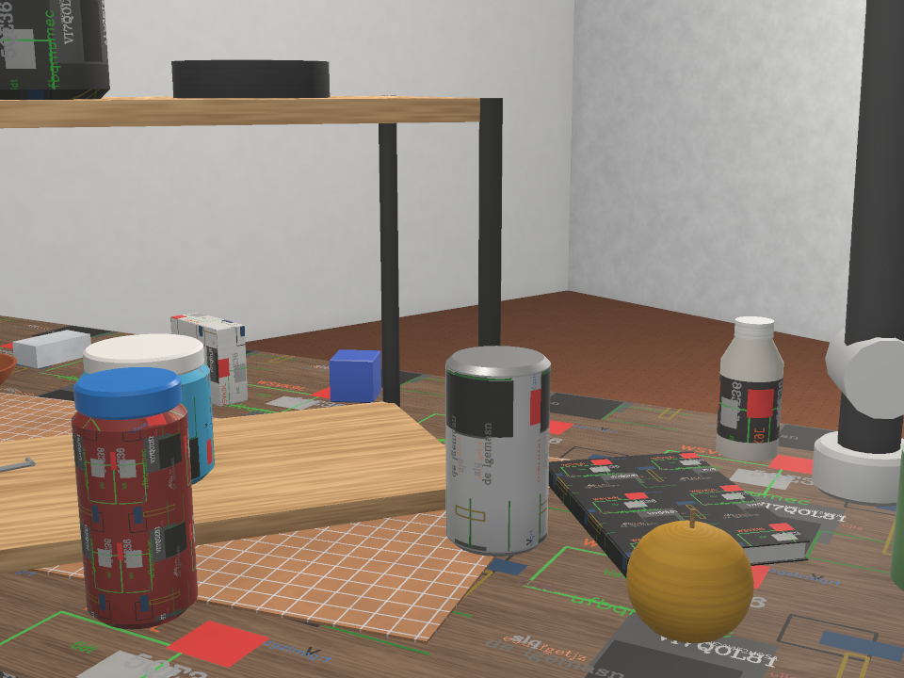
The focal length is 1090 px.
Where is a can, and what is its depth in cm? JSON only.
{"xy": [497, 449], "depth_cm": 66.6}
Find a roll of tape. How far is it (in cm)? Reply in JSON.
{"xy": [250, 79], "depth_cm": 70.0}
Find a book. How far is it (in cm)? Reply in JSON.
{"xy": [665, 496], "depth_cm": 74.9}
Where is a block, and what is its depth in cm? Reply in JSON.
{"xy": [51, 348], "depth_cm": 116.5}
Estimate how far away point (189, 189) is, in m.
3.715
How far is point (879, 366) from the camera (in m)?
0.752
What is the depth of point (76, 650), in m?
0.576
